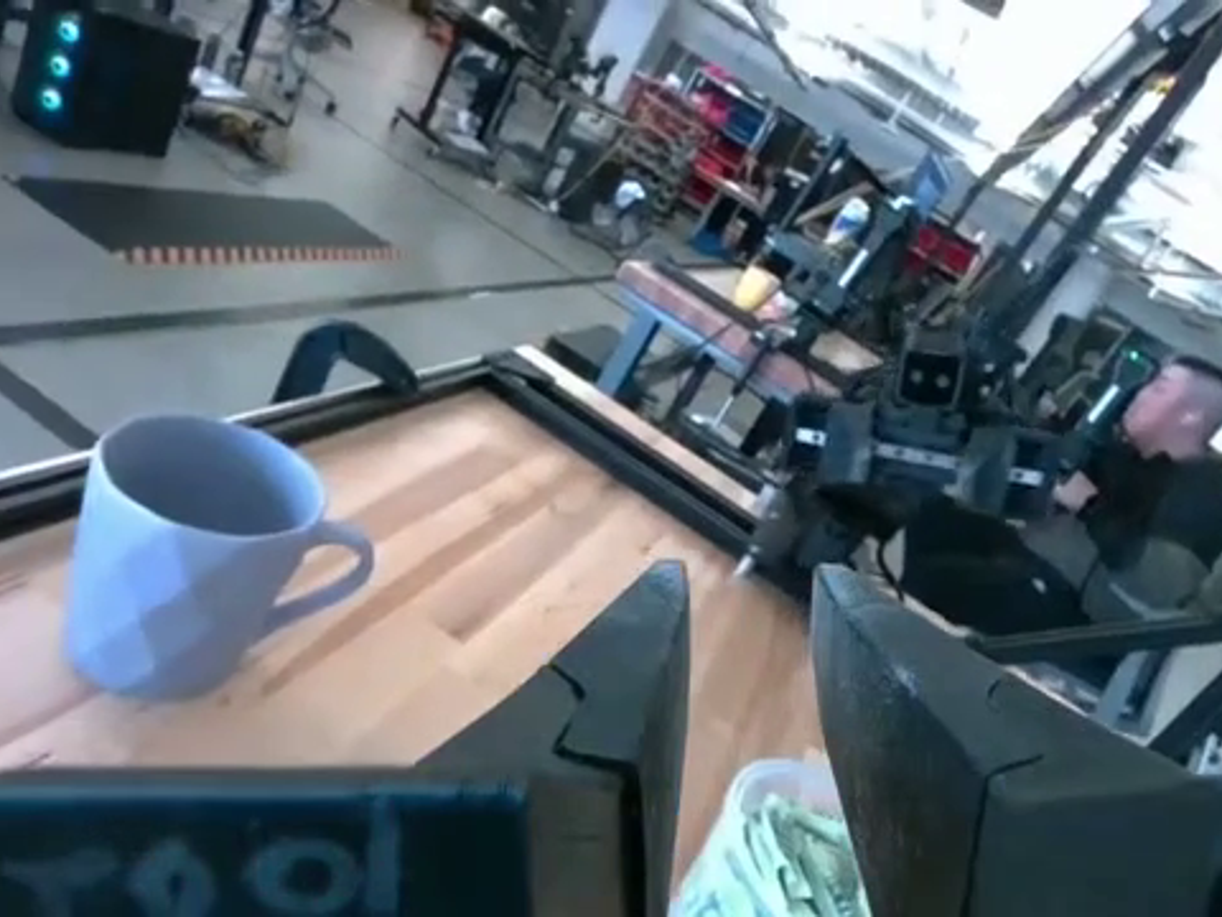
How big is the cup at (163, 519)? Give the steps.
Physical size ≈ 10.7 cm
Opposite edges: (104, 435), (251, 646)
Size in the image = √((251 - 104)² + (646 - 435)²) = 257 px
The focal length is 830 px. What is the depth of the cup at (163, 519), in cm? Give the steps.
Distance = focal length · physical size / size in the image = 830 · 10.7 / 257 = 34.6 cm
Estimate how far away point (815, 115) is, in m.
4.632
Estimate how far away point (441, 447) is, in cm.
68.3
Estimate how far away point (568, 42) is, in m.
4.878
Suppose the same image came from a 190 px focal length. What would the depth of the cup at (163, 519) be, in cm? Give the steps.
Distance = focal length · physical size / size in the image = 190 · 10.7 / 257 = 7.9 cm
